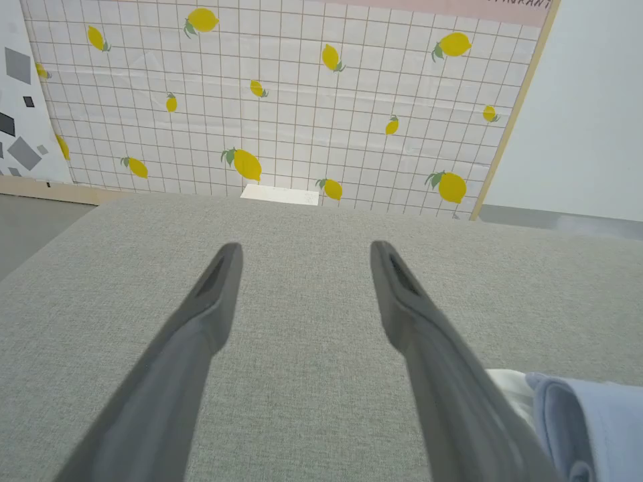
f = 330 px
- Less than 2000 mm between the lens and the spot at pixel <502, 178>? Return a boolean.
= True
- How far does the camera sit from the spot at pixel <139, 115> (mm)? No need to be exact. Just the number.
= 854
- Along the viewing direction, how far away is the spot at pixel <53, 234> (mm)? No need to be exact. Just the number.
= 915
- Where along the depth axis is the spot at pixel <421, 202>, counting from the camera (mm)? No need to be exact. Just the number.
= 992
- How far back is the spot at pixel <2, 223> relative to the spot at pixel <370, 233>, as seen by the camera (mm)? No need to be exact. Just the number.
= 518
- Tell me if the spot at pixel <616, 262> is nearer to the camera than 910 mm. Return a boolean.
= True
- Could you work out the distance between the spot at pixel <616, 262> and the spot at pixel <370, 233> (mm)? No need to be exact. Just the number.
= 303
